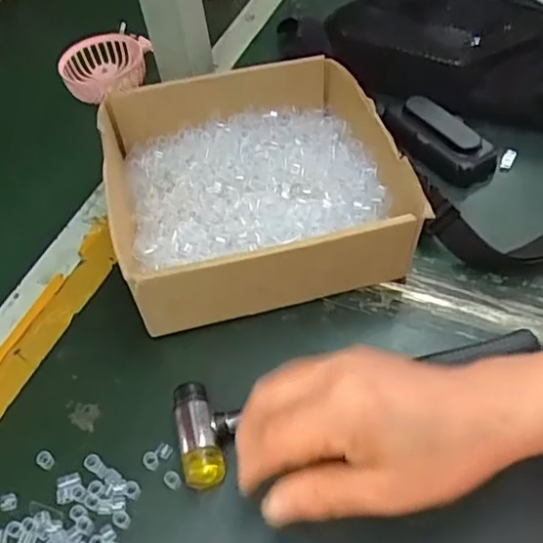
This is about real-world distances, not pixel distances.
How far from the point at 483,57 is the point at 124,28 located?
14.63 inches

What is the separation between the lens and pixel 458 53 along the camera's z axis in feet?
1.65

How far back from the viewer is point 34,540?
33.0 centimetres

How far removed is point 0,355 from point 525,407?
342 millimetres

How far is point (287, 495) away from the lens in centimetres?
27.8

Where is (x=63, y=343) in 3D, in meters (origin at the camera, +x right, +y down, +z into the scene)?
(-0.150, 0.052, 0.418)

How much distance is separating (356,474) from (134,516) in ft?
0.49

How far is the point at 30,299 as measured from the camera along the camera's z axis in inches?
17.41

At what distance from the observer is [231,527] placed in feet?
1.12

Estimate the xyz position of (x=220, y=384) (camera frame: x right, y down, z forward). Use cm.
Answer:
(-3.6, 7.8, 40.1)

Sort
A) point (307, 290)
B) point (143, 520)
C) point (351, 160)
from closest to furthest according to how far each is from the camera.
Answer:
point (143, 520)
point (307, 290)
point (351, 160)

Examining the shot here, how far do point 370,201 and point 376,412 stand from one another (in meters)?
0.22

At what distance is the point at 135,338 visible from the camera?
0.42 metres

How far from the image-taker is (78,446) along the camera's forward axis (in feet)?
1.20

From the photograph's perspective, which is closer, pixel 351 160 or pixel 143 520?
pixel 143 520

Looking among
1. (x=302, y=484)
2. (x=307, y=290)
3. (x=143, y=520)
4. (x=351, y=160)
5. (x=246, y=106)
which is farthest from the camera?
(x=246, y=106)

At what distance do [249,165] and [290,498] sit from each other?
281 mm

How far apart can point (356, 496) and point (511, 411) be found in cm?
8.3

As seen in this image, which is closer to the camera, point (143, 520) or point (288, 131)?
point (143, 520)

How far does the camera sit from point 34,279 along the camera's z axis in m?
0.45

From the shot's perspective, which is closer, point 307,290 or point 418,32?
point 307,290

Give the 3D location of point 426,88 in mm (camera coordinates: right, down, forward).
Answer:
(138, -163, 515)

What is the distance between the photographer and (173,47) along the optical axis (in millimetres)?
505
